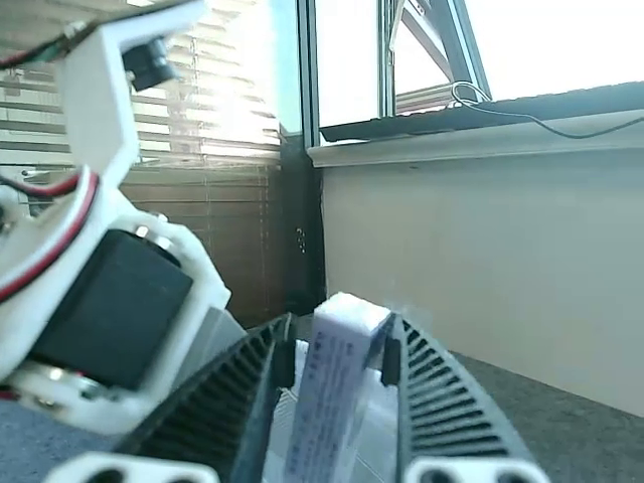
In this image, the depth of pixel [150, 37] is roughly 132 mm.
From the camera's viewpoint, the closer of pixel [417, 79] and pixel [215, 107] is pixel [215, 107].
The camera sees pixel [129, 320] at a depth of 102 mm.
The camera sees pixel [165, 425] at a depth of 84 mm.
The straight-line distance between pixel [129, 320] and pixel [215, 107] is 620 mm.
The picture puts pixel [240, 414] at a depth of 90 mm.
